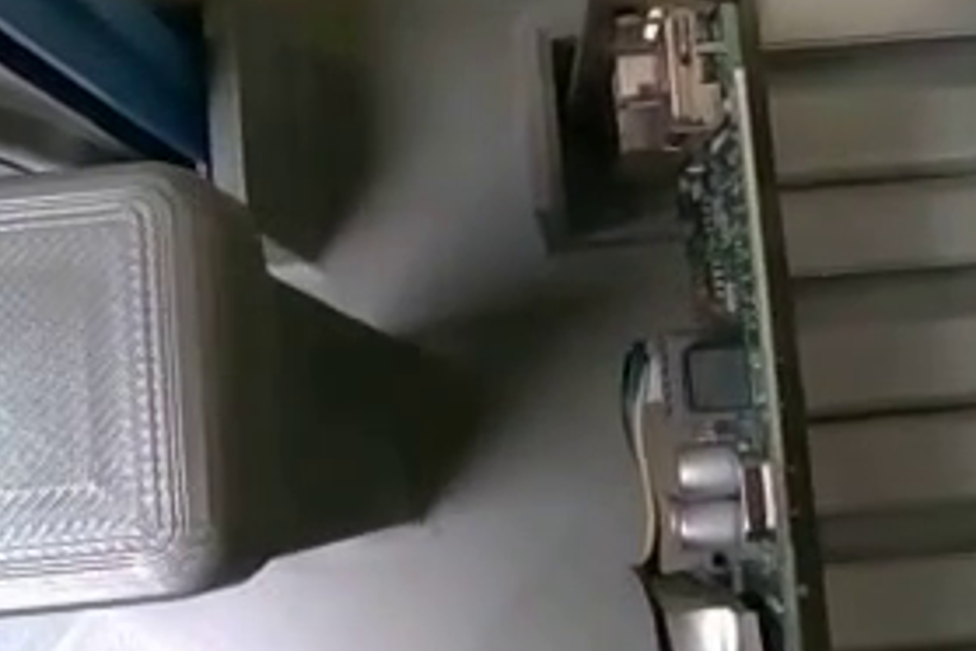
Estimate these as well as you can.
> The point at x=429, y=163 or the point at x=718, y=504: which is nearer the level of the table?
The point at x=429, y=163.
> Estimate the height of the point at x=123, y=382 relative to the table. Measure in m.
0.143 metres.
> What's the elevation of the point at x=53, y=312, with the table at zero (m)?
0.144 metres.
